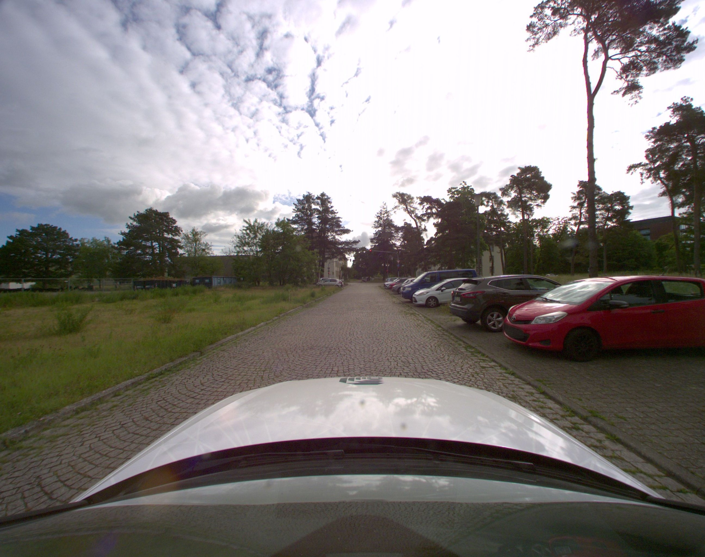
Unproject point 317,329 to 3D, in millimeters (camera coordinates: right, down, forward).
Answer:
(-1222, 1573, 8063)

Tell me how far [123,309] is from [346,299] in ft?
42.2

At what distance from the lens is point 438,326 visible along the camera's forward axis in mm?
8664

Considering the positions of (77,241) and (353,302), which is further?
(77,241)

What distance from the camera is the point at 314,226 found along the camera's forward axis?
65879 mm

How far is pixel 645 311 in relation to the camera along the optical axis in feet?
15.4

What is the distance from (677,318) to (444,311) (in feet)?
24.5

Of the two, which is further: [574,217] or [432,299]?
[574,217]

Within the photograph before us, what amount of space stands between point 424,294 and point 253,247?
31921 millimetres

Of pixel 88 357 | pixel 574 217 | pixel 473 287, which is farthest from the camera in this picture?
pixel 574 217

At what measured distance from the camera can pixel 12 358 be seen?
555 cm

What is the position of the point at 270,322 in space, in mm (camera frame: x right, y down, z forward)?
(-3301, 1696, 9983)

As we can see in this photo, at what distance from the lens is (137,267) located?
5457 centimetres

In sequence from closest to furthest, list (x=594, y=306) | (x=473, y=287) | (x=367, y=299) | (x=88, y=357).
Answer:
(x=594, y=306) → (x=88, y=357) → (x=473, y=287) → (x=367, y=299)

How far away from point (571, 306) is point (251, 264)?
3620cm

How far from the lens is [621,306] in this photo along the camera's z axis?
459cm

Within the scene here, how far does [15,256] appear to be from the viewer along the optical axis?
59.8 m

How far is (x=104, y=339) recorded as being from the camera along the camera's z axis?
730 centimetres

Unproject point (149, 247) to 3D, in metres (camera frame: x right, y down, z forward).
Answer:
(-48.32, -6.69, 61.23)

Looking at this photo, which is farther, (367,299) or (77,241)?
(77,241)

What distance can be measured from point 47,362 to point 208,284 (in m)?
28.9

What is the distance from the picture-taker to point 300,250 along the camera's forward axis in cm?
3822

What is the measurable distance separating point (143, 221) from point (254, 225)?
40.1m
